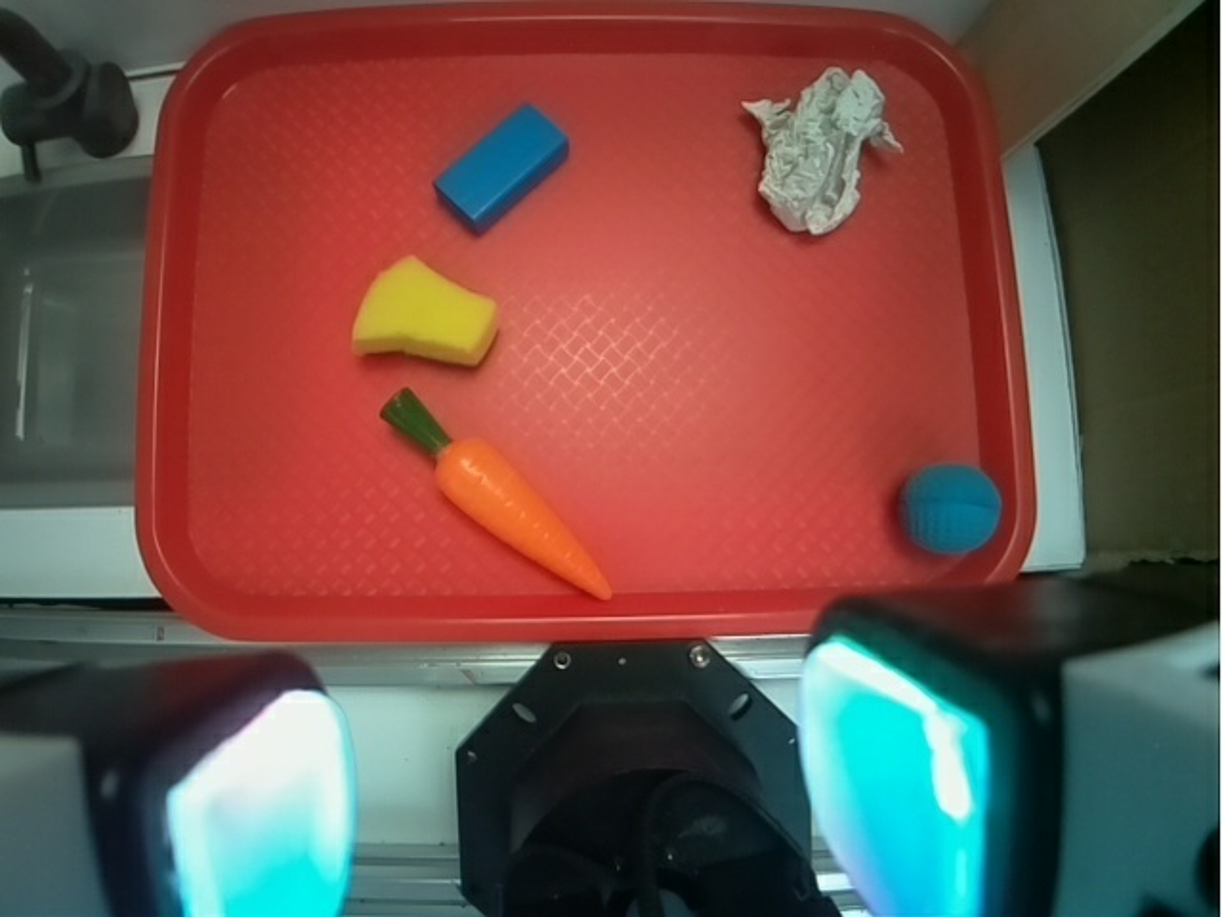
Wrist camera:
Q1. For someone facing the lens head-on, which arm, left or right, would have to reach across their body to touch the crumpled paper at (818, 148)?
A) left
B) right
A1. B

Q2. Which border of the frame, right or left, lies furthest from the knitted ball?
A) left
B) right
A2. A

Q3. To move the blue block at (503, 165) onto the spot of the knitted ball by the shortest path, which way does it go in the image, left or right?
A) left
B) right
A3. B

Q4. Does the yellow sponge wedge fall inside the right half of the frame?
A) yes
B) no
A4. B

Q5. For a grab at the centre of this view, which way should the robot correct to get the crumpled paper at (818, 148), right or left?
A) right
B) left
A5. A

